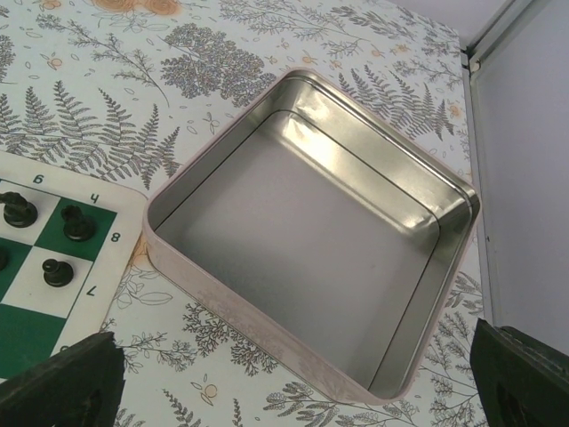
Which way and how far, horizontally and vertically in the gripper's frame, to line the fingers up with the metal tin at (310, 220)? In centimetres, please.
0.3 centimetres right and 6.2 centimetres down

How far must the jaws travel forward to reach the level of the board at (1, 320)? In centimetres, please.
9.3 centimetres

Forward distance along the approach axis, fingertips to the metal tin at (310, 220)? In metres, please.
0.204 metres

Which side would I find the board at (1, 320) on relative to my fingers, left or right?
left

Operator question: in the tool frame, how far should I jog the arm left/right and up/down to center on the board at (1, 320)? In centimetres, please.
17.4 centimetres left and 7.4 centimetres down

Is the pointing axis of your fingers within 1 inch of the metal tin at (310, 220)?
nope

